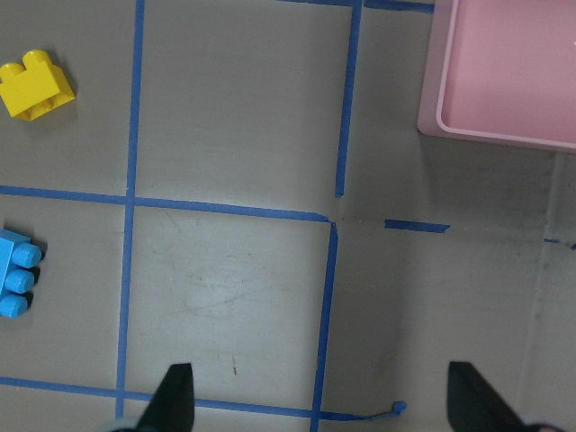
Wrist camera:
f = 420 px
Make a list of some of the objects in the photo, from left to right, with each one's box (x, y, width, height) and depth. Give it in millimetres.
- yellow toy block: [0, 50, 76, 71], 445 mm
- blue toy block: [0, 230, 41, 89], 467 mm
- pink plastic bin: [418, 0, 158, 152], 451 mm

